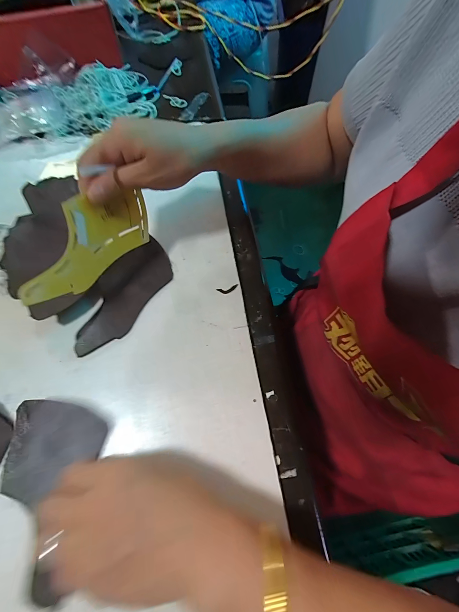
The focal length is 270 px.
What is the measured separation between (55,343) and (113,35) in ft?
1.937

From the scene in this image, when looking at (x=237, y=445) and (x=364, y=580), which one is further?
(x=237, y=445)

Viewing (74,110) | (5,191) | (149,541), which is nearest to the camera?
(149,541)

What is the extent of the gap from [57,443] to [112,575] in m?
0.131

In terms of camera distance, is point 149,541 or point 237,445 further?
point 237,445

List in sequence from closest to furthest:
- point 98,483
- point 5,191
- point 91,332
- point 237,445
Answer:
point 98,483 < point 237,445 < point 91,332 < point 5,191

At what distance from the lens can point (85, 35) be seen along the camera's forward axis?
493mm

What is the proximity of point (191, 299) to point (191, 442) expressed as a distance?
15.1 cm

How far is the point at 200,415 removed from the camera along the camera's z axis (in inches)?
10.62

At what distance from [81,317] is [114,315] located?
0.037 meters

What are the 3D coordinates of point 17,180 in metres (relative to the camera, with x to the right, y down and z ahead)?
(-0.322, -0.191, 0.414)

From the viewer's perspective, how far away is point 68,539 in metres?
0.180

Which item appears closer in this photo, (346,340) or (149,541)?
(149,541)

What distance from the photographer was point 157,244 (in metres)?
0.344

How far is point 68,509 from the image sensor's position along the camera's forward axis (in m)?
0.190

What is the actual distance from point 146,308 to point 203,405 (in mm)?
127

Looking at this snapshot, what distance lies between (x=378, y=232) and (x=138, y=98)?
51.2 centimetres

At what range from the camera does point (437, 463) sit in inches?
11.89

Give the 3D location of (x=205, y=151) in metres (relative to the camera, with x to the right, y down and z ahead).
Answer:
(-0.023, -0.147, 0.260)

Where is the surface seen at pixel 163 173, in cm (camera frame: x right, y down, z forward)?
(-6.0, -12.1, 24.8)

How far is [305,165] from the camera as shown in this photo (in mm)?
336

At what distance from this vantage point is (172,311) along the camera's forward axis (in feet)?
1.030

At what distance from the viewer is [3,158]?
1.392ft
